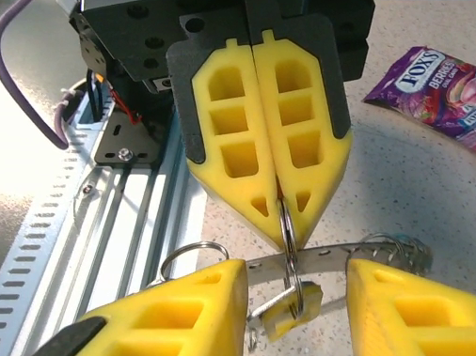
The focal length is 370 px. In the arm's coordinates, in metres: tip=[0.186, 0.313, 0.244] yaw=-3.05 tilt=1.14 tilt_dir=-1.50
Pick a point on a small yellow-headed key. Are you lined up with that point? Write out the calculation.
Small yellow-headed key: pixel (291, 302)
Going straight down, the gripper lands at: (294, 301)
Offset right in the image ~ -0.001 m
Offset up in the image ~ 0.000 m
Image right, in the arm's axes = (cos(yaw), sin(yaw)) = (cos(-3.05), sin(-3.05)) = (-0.996, -0.091)
Image up, in the arm's axes = (-sin(yaw), cos(yaw)) = (0.091, -0.996)
Move = offset right * image right + offset up * image up = -0.001 * (-0.996, -0.091) + 0.000 * (0.091, -0.996) = (0.001, 0.000) m
New position = tip + move = (0.186, 0.313) + (0.001, 0.000) = (0.187, 0.313) m
Distance to move = sqrt(0.001**2 + 0.000**2) = 0.001 m
Lined up (within 0.02 m)? 0.001 < 0.02, so yes
